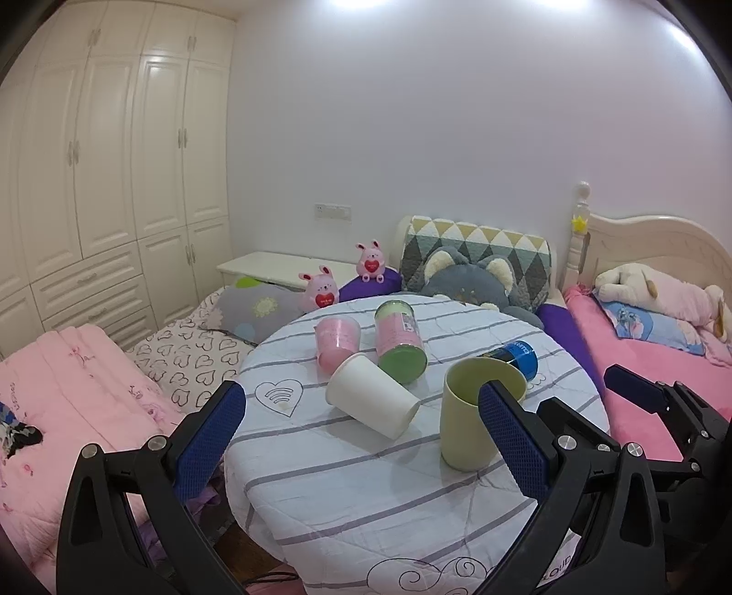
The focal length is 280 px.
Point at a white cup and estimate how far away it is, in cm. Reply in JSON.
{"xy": [359, 387], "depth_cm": 28.2}
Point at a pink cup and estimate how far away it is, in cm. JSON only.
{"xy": [336, 333], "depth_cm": 38.1}
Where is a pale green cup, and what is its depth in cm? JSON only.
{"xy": [469, 447], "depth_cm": 21.4}
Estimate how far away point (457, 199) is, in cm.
121.6
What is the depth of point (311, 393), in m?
0.341
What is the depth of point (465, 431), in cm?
20.9
